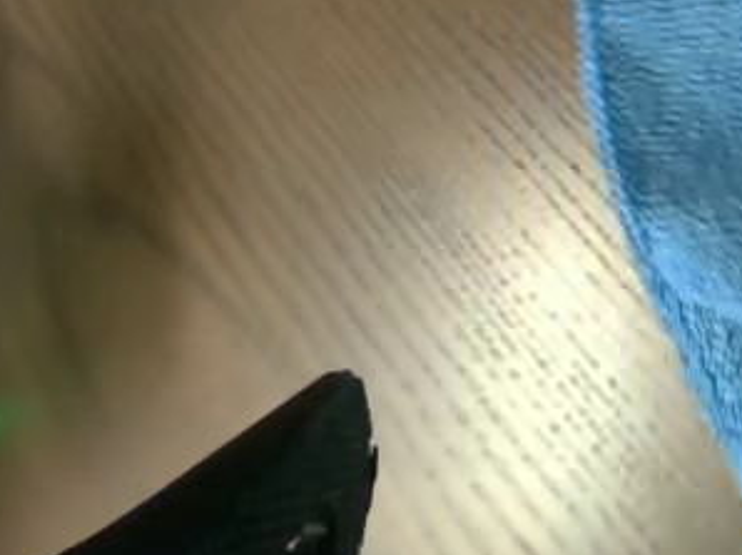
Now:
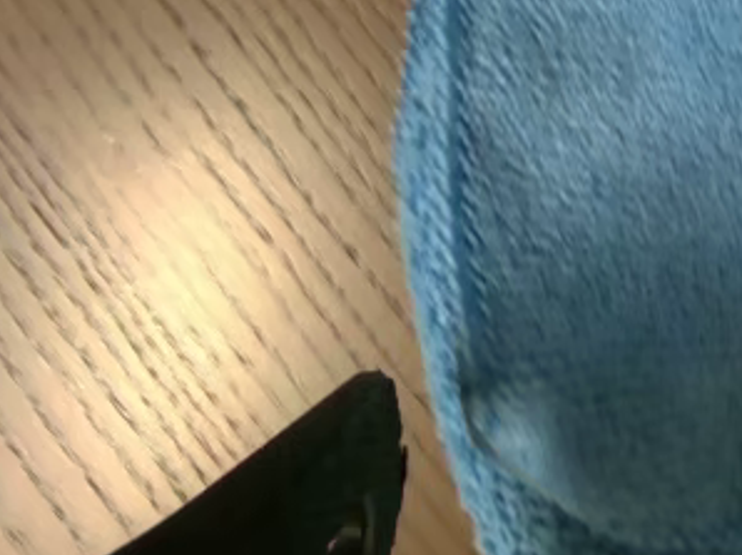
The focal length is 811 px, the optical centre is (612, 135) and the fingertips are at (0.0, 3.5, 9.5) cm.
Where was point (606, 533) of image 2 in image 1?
out of view
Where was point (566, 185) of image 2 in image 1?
[687, 76]
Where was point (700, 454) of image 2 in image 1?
out of view
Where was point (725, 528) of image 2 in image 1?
out of view
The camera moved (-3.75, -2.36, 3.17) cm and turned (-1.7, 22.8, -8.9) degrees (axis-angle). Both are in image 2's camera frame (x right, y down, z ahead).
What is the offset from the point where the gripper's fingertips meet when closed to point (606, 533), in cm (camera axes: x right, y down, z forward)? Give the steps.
Match in image 1: out of view, so can't triangulate
Depth ≈ 12.0 cm
Right of the camera = (x - centre x) · depth / focal length = (606 - 612) · 12.0 / 811 = -0.1 cm
Down from the camera = (y - centre y) · depth / focal length = (533 - 135) · 12.0 / 811 = 5.9 cm
Offset = (right, down, depth) - fingertips = (-0.1, 5.9, 12.0) - (0.0, 3.5, 9.5) = (-0.1, 2.4, 2.5) cm
Would closing now pinch that exact spot? no
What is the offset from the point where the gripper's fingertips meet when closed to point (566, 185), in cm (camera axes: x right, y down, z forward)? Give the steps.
Match in image 1: (687, 76)
Lens distortion: small
Corrected for the turn = (687, 76) rotated by (1.7, -22.8, 8.9) degrees = (368, 35)
Parallax in x = 368 - 566 = -198 px
Pixels from centre = 368 - 612 = -244 px
Depth = (focal length · move right - pixels from centre · move ahead) / parallax = (811 · (-3.75) - (-244) · 3.17) / (-198) = (-3041.25 - (-773.48)) / (-198) = -2267.77 / (-198) = 11.5 cm
Right of the camera = (x - centre x) · depth / focal length = (566 - 612) · 11.5 / 811 = -0.7 cm
Down from the camera = (y - centre y) · depth / focal length = (185 - 135) · 11.5 / 811 = 0.7 cm
Offset = (right, down, depth) - fingertips = (-0.7, 0.7, 11.5) - (0.0, 3.5, 9.5) = (-0.7, -2.8, 2.0) cm
Would closing now pinch that exact spot? no
